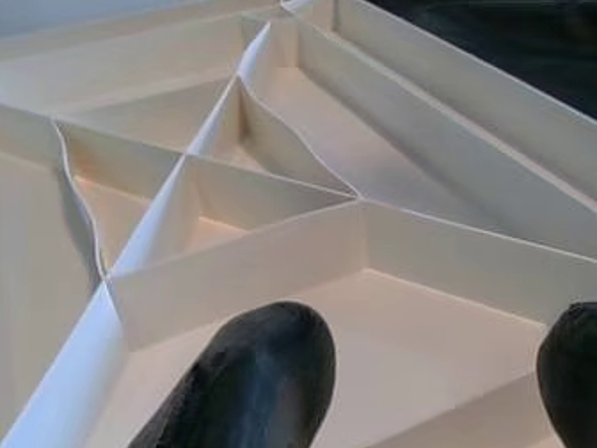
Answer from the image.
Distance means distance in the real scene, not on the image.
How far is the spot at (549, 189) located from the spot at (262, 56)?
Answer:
~23.0 cm.
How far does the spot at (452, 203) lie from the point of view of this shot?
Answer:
~28.5 cm.
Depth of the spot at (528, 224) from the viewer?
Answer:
~25.4 cm.
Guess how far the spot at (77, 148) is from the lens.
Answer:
~32.0 cm.
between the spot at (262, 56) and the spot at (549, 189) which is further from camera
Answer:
The spot at (262, 56).
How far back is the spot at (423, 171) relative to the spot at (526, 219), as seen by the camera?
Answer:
~5.7 cm.
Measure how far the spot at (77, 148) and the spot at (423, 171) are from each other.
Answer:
~14.7 cm.
